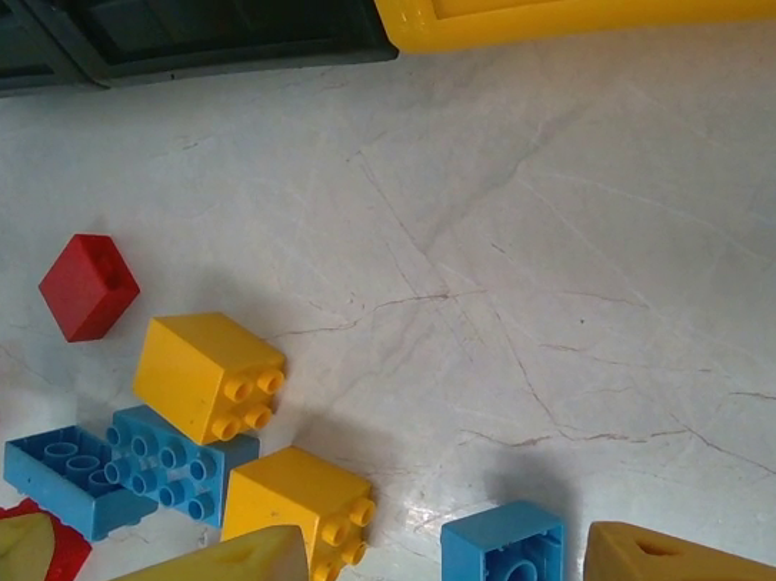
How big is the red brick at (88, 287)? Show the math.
Actual size ≈ 4.0 cm
Endpoints: (66, 246), (111, 328)
Apparent size = sqrt((111 - 66)^2 + (328 - 246)^2) = 94 px
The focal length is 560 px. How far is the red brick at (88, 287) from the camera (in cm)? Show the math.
Distance = focal length * actual size / apparent size = 560 * 4.0 / 94 = 23.8 cm
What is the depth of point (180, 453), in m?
0.215
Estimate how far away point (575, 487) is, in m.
0.171
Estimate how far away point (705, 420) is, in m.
0.154
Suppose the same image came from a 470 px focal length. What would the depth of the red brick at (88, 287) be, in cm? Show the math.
Distance = focal length * actual size / apparent size = 470 * 4.0 / 94 = 20.0 cm
